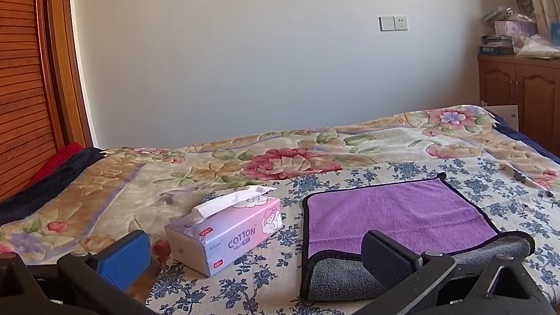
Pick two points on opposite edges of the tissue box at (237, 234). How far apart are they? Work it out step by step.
Physical size ≈ 17.3 cm
Opposite edges: (171, 253), (281, 223)
Apparent size = √((281 - 171)² + (253 - 223)²) = 114 px
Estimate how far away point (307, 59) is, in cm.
177.6
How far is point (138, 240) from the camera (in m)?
0.128
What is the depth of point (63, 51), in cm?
165.1
